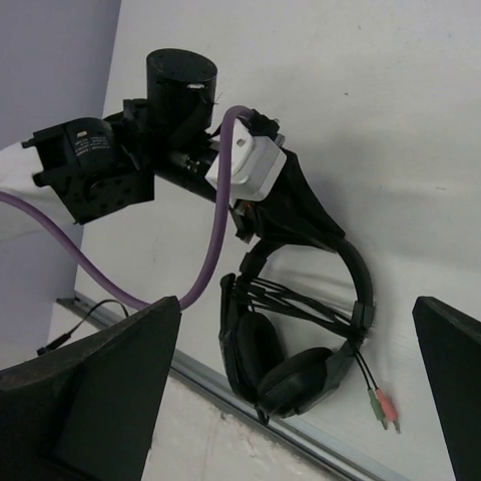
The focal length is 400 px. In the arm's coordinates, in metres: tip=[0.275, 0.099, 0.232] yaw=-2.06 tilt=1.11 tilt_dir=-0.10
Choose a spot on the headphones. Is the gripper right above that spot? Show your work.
Headphones: at (298, 380)
Going straight down, the gripper lands at: (467, 298)
Gap right in the image ≈ -0.142 m
Gap up in the image ≈ -0.074 m
Image right, in the arm's axes = (cos(yaw), sin(yaw)) = (cos(-2.06), sin(-2.06)) = (-0.470, -0.883)
Image up, in the arm's axes = (-sin(yaw), cos(yaw)) = (0.883, -0.470)
Move = gap right · image right + gap up · image up = -0.142 · (-0.470, -0.883) + (-0.074) · (0.883, -0.470) = (0.001, 0.160) m
Goal = tip + move = (0.275, 0.099) + (0.001, 0.160) = (0.276, 0.259) m
Distance to move = √(0.001² + 0.160²) = 0.160 m
Lined up (within 0.02 m)? 0.160 ≥ 0.02, so no
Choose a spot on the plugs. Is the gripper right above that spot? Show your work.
Plugs: at (383, 409)
Going straight down, the gripper lands at: (467, 298)
Gap right in the image ≈ -0.083 m
Gap up in the image ≈ -0.104 m
Image right, in the arm's axes = (cos(yaw), sin(yaw)) = (cos(-2.06), sin(-2.06)) = (-0.470, -0.883)
Image up, in the arm's axes = (-sin(yaw), cos(yaw)) = (0.883, -0.470)
Move = gap right · image right + gap up · image up = -0.083 · (-0.470, -0.883) + (-0.104) · (0.883, -0.470) = (-0.053, 0.122) m
Goal = tip + move = (0.275, 0.099) + (-0.053, 0.122) = (0.222, 0.221) m
Distance to move = √((-0.053)² + 0.122²) = 0.133 m
Lined up (within 0.02 m)? 0.133 ≥ 0.02, so no
